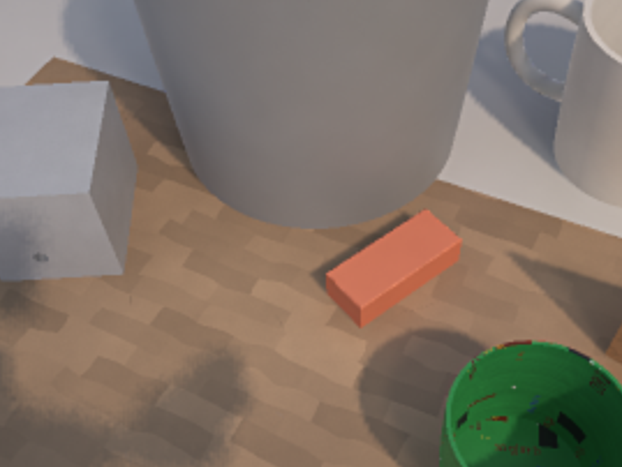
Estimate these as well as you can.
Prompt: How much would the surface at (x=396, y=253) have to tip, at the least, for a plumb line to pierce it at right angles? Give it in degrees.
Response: 0 deg

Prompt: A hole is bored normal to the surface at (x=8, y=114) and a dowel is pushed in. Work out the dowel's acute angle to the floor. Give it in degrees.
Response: 90 deg

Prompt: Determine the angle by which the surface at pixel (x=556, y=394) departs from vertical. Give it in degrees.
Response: 4 deg

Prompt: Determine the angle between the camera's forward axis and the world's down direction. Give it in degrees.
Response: 39 deg

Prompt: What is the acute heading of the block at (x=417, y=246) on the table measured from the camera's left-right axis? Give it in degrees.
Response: 37 deg

